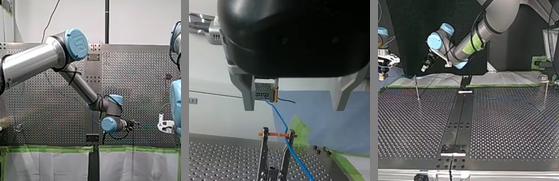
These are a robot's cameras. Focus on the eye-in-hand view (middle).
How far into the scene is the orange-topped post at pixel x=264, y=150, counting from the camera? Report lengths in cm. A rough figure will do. 23 centimetres
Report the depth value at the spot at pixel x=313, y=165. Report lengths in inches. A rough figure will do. 22 inches
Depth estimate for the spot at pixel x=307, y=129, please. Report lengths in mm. 689 millimetres
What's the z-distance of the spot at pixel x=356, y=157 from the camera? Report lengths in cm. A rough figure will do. 67 centimetres
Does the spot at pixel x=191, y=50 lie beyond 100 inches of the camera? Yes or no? No
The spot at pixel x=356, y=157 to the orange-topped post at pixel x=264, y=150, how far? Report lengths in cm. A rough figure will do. 51 centimetres
